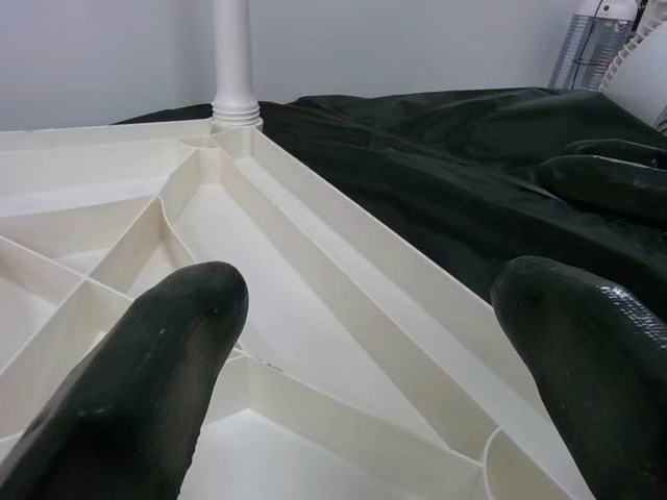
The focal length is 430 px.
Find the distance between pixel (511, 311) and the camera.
about 95 millimeters
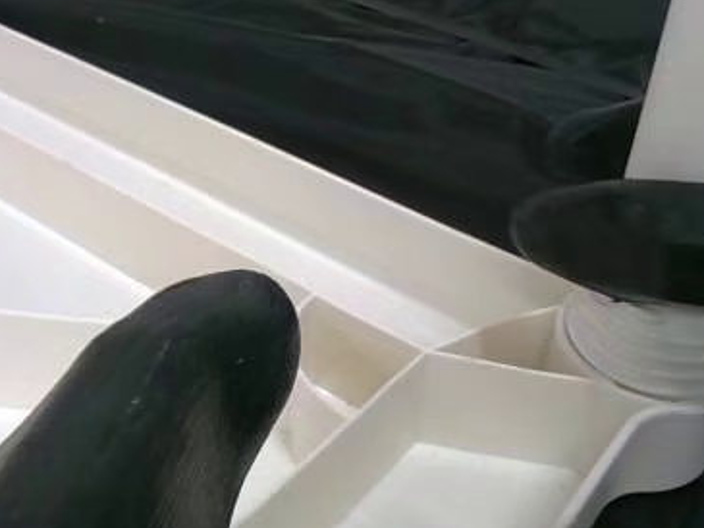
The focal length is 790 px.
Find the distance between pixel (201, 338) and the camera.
about 79 millimeters
